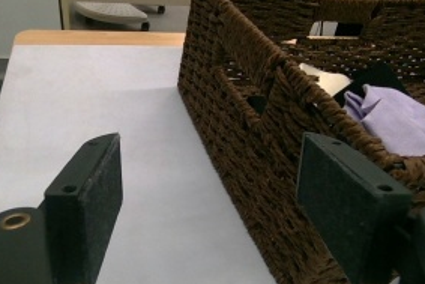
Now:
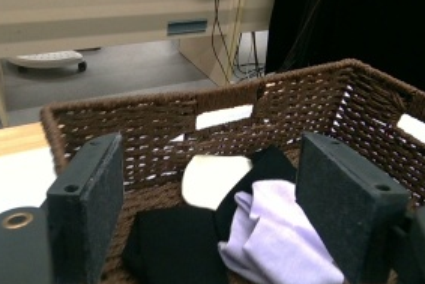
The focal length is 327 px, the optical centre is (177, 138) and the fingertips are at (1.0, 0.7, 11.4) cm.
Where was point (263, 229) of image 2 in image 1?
[384, 107]
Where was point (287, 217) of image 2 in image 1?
[406, 105]
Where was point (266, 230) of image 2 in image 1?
[387, 109]
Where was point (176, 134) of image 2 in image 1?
[291, 36]
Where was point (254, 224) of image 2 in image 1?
[367, 111]
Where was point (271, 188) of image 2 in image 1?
[382, 91]
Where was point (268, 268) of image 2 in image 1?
[384, 140]
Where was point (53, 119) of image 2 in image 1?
out of view
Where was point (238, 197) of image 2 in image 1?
[347, 94]
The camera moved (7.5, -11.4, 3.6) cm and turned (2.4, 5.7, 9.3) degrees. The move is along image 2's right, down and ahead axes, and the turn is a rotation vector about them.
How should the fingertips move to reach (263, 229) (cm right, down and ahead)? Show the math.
In image 1: (384, 107)
Lens distortion: small
Corrected for the turn = (384, 107) rotated by (-2.4, -5.7, -9.3) degrees = (334, 93)
Disparity in y = 93 - 229 = -136 px
Pixels from centre = 93 - 138 = -45 px
Depth = (focal length · move down - pixels from centre · move ahead) / disparity = (327 · (-11.4) - (-45) · 3.6) / (-136) = (-3727.8 - (-162)) / (-136) = -3565.8 / (-136) = 26.2 cm
Right of the camera = (x - centre x) · depth / focal length = (263 - 177) · 26.2 / 327 = 6.9 cm
Down from the camera = (y - centre y) · depth / focal length = (229 - 138) · 26.2 / 327 = 7.3 cm
Offset = (right, down, depth) - fingertips = (6.9, 7.3, 26.2) - (1.0, 0.7, 11.4) = (5.9, 6.6, 14.8) cm
Between the fingers? no
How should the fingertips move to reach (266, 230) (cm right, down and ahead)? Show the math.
In image 1: (387, 109)
Lens distortion: small
Corrected for the turn = (387, 109) rotated by (-2.4, -5.7, -9.3) degrees = (337, 95)
Disparity in y = 95 - 230 = -135 px
Pixels from centre = 95 - 138 = -43 px
Depth = (focal length · move down - pixels from centre · move ahead) / disparity = (327 · (-11.4) - (-43) · 3.6) / (-135) = (-3727.8 - (-154.8)) / (-135) = -3573 / (-135) = 26.5 cm
Right of the camera = (x - centre x) · depth / focal length = (266 - 177) · 26.5 / 327 = 7.2 cm
Down from the camera = (y - centre y) · depth / focal length = (230 - 138) · 26.5 / 327 = 7.5 cm
Offset = (right, down, depth) - fingertips = (7.2, 7.5, 26.5) - (1.0, 0.7, 11.4) = (6.2, 6.8, 15.1) cm
Between the fingers? no
